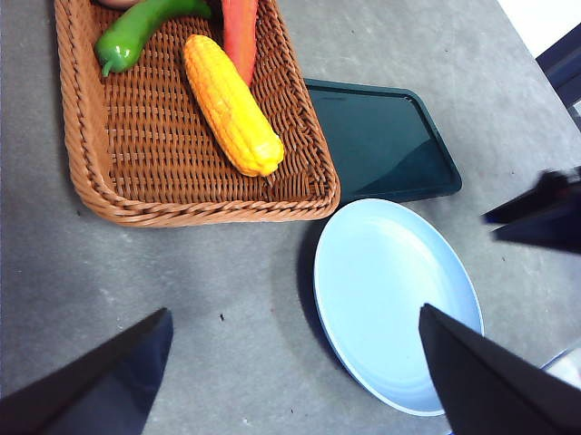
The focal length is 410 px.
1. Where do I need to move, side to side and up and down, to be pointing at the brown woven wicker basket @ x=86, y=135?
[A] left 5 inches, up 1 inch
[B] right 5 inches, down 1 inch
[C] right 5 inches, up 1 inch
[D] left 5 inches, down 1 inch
[A] left 5 inches, up 1 inch
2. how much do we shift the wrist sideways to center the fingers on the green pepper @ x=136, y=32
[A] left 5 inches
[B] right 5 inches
[A] left 5 inches
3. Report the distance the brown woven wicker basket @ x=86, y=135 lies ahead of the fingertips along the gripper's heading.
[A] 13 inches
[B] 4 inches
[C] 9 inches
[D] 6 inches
[D] 6 inches
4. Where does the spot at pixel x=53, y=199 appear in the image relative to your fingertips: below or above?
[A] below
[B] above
[B] above
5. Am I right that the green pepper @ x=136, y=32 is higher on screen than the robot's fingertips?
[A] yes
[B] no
[A] yes
